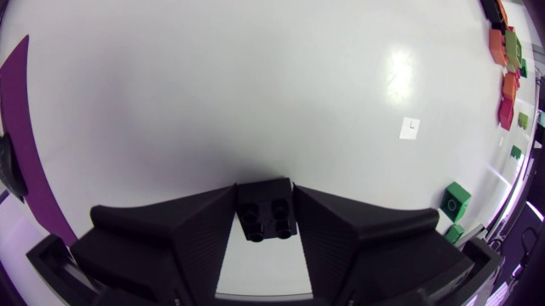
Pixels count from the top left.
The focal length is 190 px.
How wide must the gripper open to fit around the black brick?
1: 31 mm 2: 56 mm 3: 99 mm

1

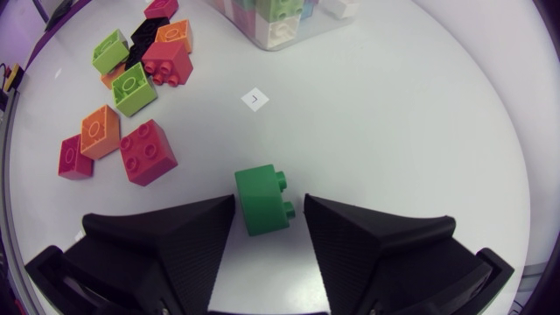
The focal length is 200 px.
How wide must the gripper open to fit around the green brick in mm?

19 mm

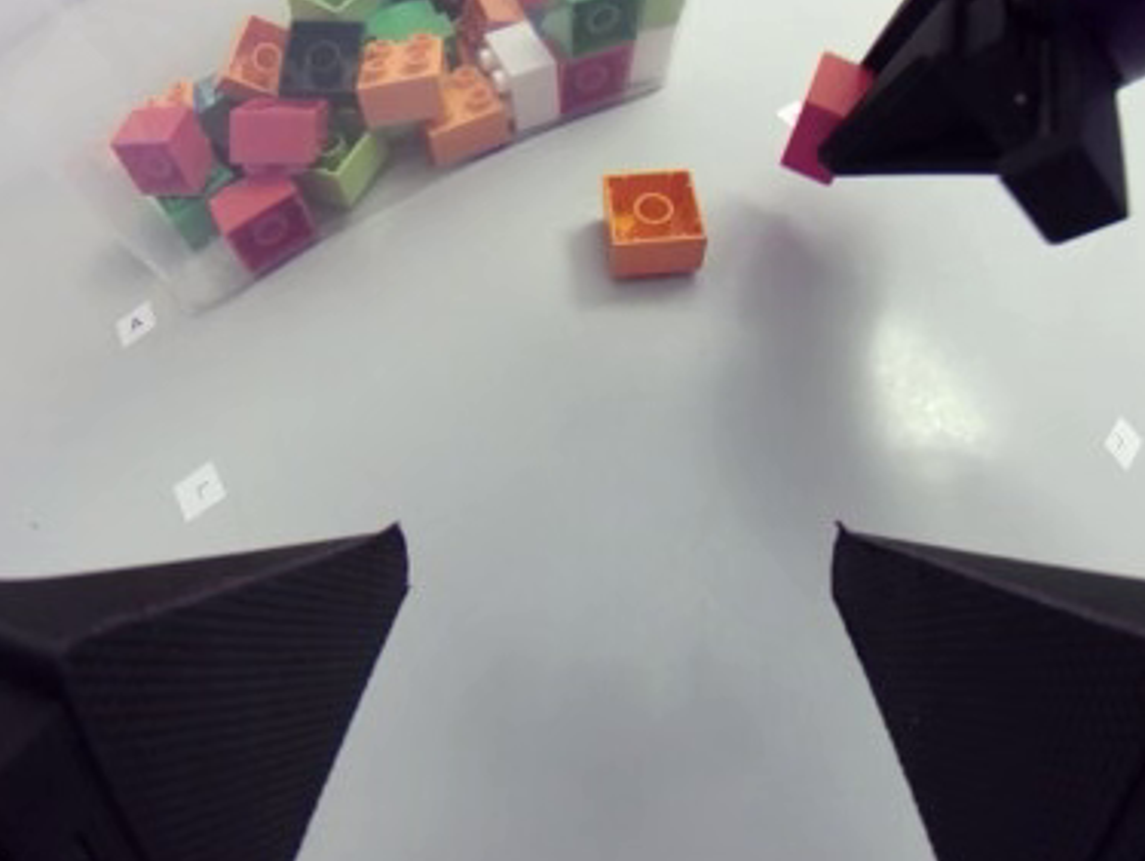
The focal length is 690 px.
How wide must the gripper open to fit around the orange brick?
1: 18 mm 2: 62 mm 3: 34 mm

3

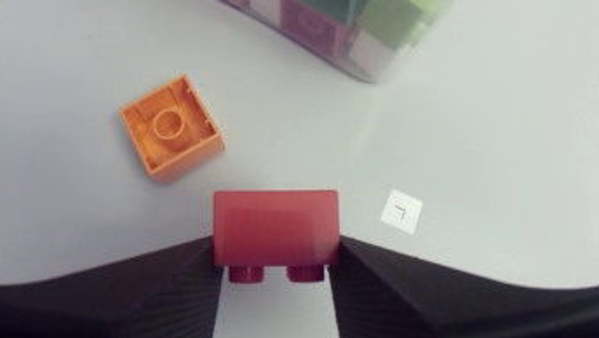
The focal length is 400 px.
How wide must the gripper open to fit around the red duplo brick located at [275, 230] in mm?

19 mm

